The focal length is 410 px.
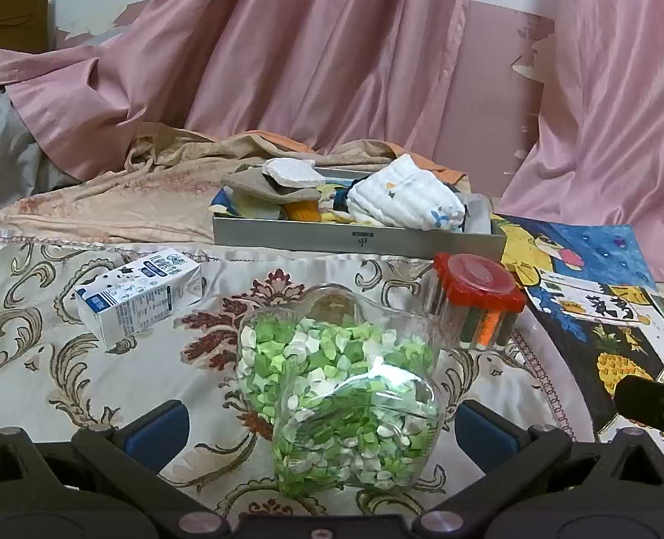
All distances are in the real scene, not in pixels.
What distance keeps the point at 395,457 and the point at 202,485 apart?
0.378 feet

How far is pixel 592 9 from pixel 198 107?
77.7 centimetres

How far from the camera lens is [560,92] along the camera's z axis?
0.616 m

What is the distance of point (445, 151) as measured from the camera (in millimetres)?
832

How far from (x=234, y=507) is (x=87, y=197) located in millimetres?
535

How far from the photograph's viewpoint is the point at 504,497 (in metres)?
0.062

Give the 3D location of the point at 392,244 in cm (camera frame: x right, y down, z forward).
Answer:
(7.0, -2.9, 47.7)

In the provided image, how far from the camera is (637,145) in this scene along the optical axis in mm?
619

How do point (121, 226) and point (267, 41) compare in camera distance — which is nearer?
point (121, 226)

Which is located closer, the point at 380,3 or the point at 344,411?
the point at 344,411

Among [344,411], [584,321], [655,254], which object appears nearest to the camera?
[344,411]

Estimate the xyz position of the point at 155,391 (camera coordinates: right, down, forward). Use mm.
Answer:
(-128, 86, 270)

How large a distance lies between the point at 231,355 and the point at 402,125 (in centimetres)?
62.3

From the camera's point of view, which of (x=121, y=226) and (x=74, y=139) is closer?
(x=121, y=226)

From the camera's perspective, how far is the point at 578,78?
581 millimetres

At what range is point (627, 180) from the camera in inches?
25.40

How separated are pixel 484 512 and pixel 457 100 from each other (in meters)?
0.869

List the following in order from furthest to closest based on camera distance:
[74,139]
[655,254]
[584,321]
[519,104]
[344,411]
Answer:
[519,104], [655,254], [74,139], [584,321], [344,411]

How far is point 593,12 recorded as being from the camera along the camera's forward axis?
21.57 inches

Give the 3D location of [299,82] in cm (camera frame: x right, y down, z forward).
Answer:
(-6.1, -36.8, 75.2)

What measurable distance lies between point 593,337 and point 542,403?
16.6cm

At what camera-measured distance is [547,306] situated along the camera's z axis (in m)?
0.429

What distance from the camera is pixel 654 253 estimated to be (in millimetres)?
619
